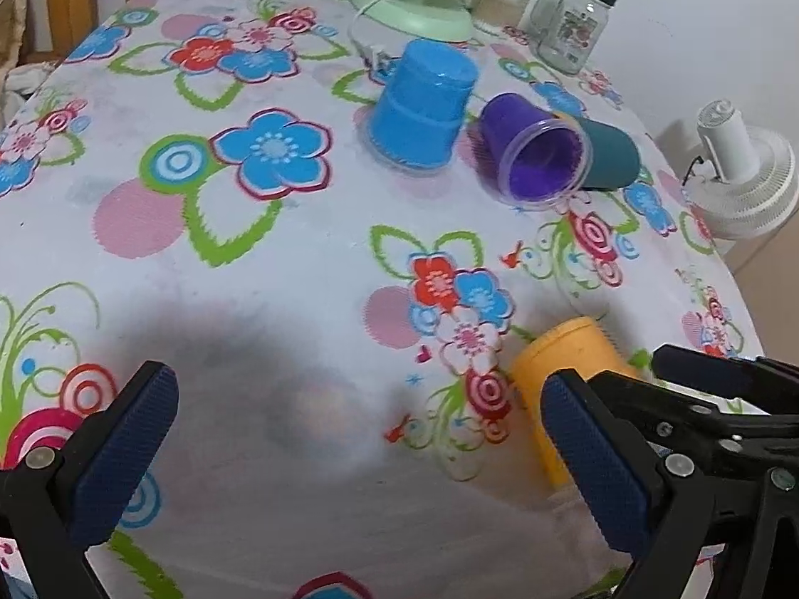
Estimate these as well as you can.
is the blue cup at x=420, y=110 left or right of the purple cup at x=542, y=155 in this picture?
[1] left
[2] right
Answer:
1
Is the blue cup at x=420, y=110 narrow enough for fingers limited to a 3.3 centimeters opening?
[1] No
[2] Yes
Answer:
1
